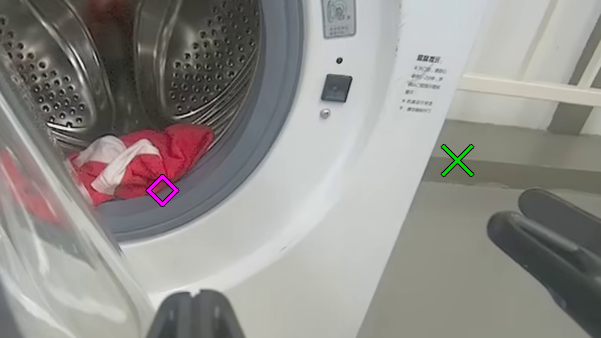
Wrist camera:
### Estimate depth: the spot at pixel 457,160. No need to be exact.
5 feet

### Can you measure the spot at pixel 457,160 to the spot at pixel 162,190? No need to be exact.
4 feet

